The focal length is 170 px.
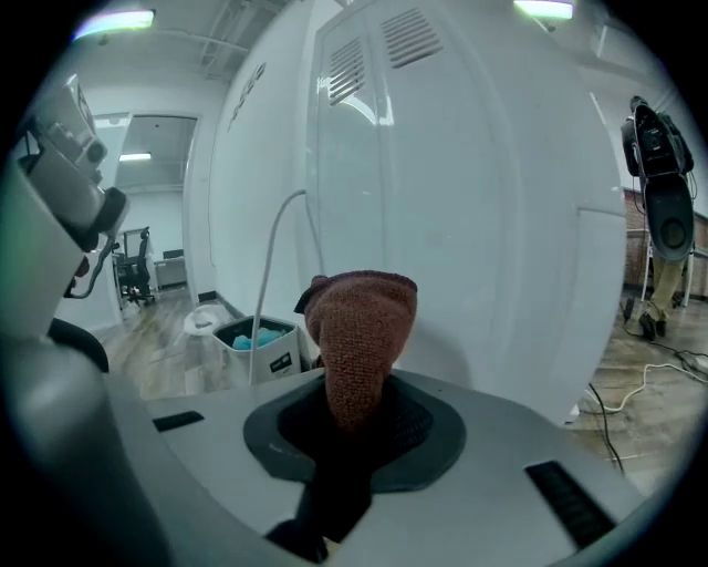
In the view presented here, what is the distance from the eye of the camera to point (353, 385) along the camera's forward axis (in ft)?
0.223

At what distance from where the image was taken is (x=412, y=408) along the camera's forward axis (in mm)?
61

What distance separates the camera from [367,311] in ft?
0.249

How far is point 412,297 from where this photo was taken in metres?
0.086

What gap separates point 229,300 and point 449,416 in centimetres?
140.9

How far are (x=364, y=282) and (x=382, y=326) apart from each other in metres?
0.024

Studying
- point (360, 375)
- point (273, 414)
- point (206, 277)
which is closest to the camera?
point (273, 414)

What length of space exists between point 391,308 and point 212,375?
0.724 m

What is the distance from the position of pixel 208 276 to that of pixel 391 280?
7.020ft

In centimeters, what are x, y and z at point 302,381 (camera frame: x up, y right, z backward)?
(-5.0, -2.8, -7.8)

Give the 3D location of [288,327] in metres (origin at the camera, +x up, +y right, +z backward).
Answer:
(-0.110, -0.183, -0.418)

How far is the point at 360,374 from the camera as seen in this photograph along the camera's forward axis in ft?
0.226

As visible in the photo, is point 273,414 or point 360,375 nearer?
point 273,414

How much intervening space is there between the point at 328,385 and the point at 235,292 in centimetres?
110.5

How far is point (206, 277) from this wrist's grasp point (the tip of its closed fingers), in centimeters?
212.0

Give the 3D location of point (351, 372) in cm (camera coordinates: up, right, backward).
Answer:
(-3.9, -0.2, -6.9)

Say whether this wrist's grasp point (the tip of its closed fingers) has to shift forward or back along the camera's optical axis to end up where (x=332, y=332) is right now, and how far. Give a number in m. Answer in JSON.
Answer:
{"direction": "back", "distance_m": 0.031}

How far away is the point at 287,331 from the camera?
42.1 cm

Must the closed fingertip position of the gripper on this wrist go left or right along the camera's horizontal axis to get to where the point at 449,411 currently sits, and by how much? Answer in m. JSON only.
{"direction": "right", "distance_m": 0.043}

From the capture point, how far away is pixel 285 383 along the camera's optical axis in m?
0.073

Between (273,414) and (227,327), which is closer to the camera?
(273,414)

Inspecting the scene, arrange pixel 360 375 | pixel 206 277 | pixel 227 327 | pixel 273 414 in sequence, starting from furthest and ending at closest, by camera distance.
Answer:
pixel 206 277 > pixel 227 327 > pixel 360 375 > pixel 273 414

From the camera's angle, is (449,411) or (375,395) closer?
(449,411)

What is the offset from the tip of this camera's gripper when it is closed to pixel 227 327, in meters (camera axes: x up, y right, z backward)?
(-0.072, -0.385, -0.316)

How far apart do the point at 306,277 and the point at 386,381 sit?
0.341 meters

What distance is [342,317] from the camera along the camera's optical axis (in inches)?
2.99

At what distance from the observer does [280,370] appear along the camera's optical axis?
345 mm
